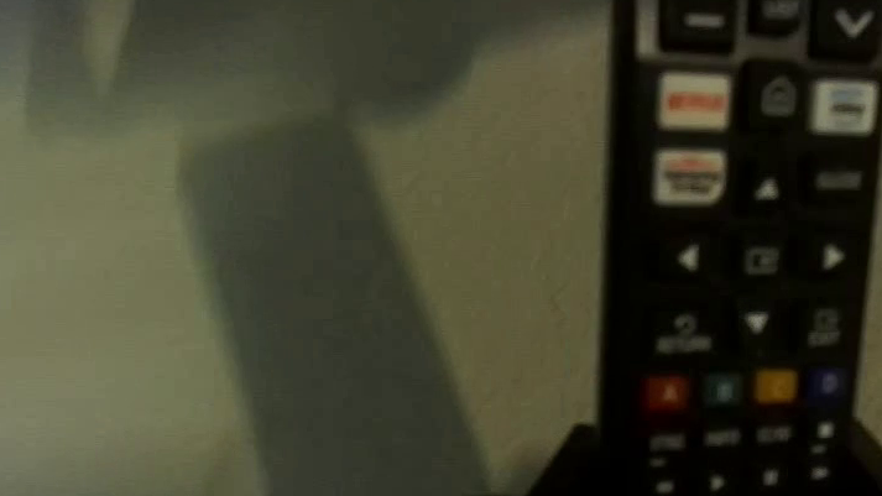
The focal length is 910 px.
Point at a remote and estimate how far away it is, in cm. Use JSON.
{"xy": [753, 1], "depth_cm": 12.7}
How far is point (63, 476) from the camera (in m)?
0.351
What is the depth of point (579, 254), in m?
0.266
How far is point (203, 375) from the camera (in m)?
0.328
